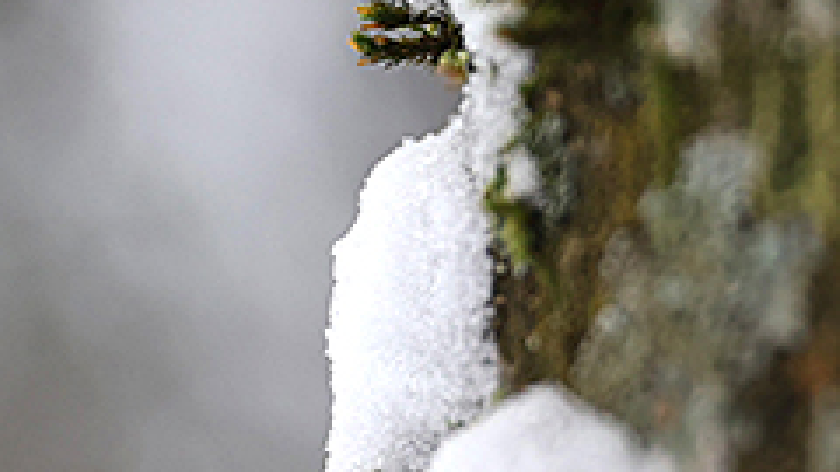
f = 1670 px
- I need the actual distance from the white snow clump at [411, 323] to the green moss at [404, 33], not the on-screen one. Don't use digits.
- four centimetres
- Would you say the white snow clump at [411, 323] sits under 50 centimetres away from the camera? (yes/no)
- yes
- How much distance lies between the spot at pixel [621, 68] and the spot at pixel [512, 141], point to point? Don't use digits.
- two centimetres
